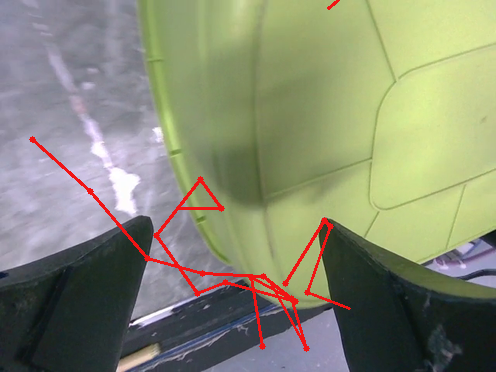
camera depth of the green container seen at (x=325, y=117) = 5.4 in.
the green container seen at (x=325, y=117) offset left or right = 1.3 in to the right.
